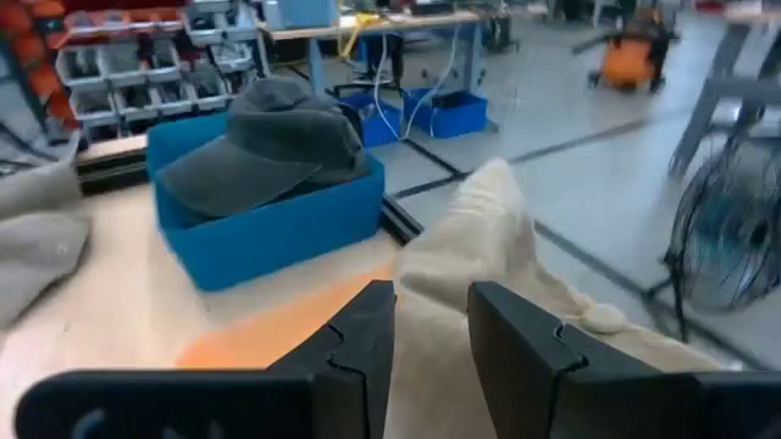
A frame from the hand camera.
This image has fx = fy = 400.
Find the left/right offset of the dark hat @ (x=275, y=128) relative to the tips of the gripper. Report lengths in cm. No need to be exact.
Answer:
Looks like 12 cm left.
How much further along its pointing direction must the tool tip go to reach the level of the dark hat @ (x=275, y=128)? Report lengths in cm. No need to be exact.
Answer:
I'd say 28 cm.
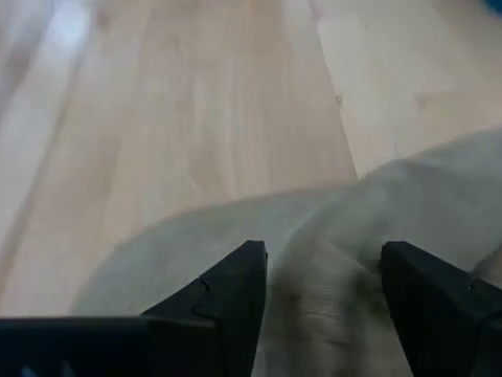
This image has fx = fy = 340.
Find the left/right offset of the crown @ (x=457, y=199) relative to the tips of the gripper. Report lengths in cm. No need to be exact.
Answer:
Looks like 7 cm right.
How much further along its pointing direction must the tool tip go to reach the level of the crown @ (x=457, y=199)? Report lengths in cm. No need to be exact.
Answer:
I'd say 5 cm.
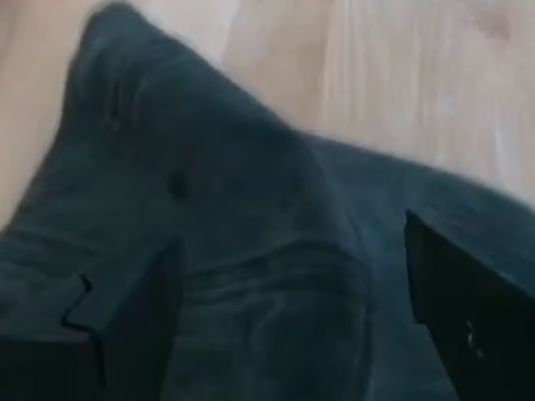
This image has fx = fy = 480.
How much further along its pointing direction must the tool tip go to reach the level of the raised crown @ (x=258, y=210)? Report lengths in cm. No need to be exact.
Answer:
I'd say 5 cm.
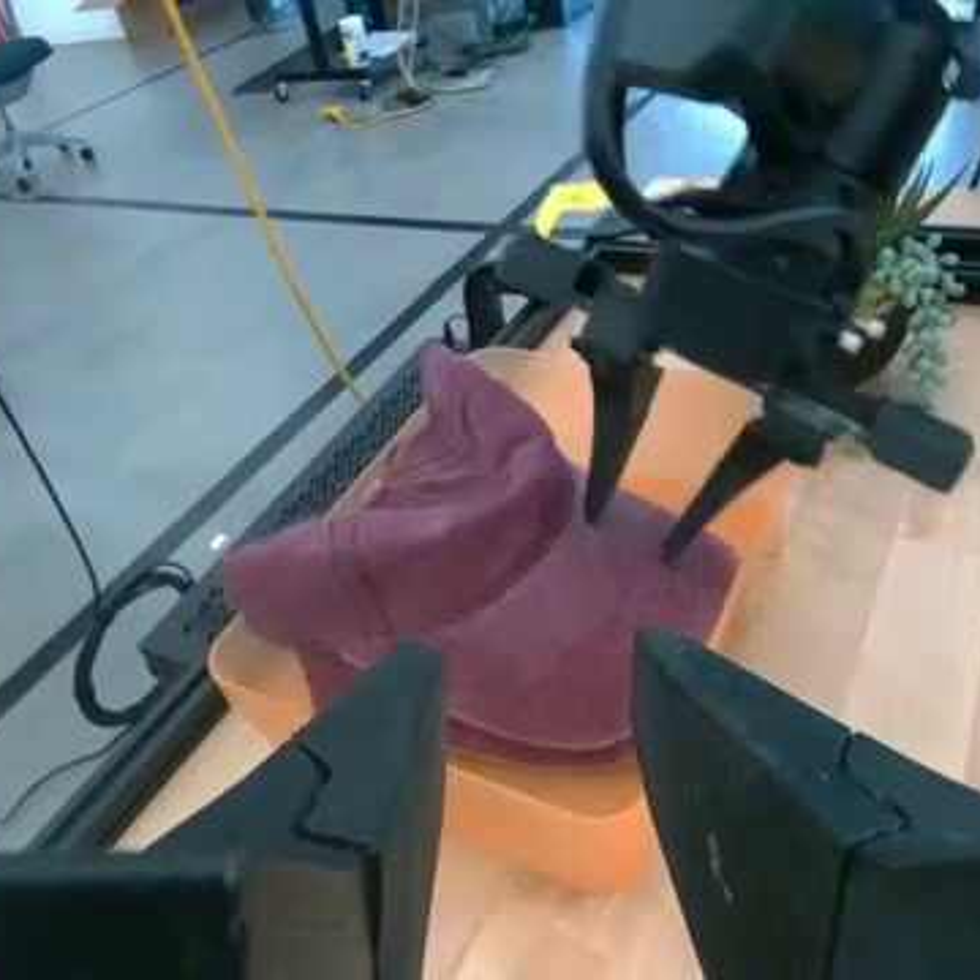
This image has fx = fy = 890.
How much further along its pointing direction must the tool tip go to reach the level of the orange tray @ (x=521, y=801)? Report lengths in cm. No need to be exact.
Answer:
I'd say 14 cm.
